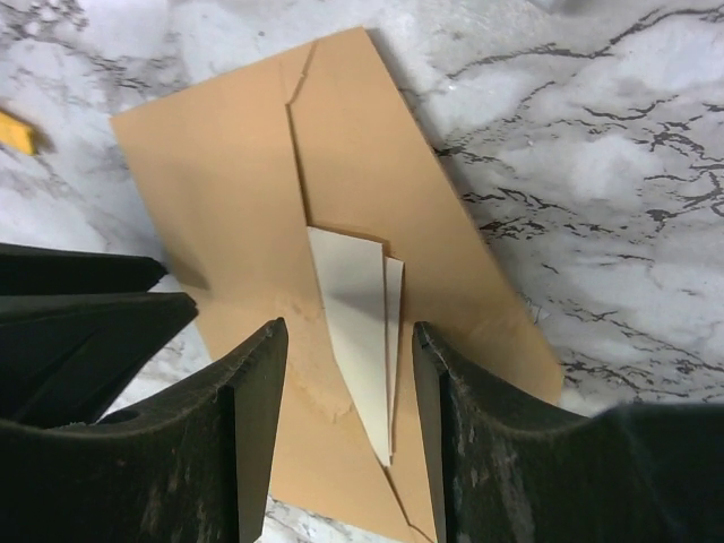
What's the distance to pixel 291,209 from the camera position?
Answer:
15.8 cm
What's the distance to pixel 147,227 from the camera position?
Answer:
20.8 cm
What's the distance to pixel 658,33 from the camera position?
Answer:
9.3 cm
What's the distance to pixel 284,217 from the camera position?
Answer:
16.1 cm
